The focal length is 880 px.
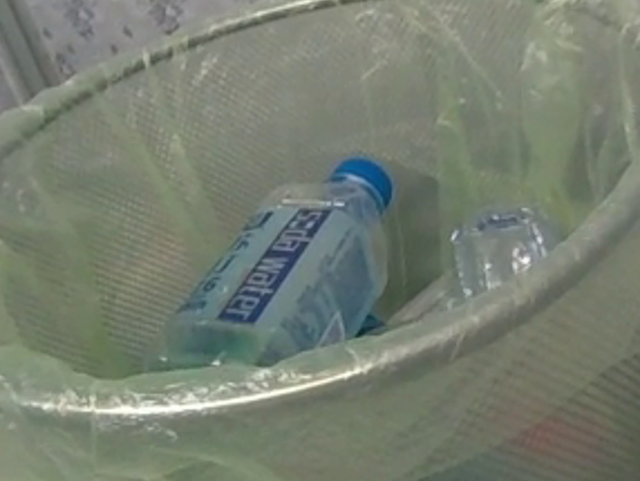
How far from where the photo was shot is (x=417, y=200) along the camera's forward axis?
1.472 ft

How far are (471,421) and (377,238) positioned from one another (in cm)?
18.4

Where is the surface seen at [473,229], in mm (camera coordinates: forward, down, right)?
(397, -5, 70)

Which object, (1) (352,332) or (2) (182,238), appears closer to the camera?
(1) (352,332)

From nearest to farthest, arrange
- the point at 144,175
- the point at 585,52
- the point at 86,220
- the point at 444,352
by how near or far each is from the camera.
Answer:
1. the point at 444,352
2. the point at 585,52
3. the point at 86,220
4. the point at 144,175

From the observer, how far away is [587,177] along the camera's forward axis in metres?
0.345

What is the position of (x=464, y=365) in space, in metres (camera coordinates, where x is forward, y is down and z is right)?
(0.203, 0.029, 0.033)

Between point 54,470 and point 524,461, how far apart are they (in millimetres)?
122

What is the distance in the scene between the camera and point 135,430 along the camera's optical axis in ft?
0.676

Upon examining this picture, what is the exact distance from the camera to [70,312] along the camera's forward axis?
367 millimetres

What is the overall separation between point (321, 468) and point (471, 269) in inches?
7.70

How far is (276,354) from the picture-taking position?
0.324 m

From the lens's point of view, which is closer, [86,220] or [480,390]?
[480,390]

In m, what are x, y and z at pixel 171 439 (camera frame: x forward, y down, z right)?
(0.206, 0.044, -0.033)

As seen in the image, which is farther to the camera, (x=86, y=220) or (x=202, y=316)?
(x=86, y=220)

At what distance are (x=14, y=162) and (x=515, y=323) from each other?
22.8 cm

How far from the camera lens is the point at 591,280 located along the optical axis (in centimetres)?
21.3

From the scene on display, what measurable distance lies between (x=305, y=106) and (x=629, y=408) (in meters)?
0.220

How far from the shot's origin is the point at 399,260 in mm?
468

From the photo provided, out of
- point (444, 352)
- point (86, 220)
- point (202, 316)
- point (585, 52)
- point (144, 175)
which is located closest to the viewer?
point (444, 352)

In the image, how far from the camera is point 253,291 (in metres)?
0.343

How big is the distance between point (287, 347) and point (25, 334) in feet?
0.300

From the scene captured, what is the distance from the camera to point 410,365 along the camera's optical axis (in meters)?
0.197
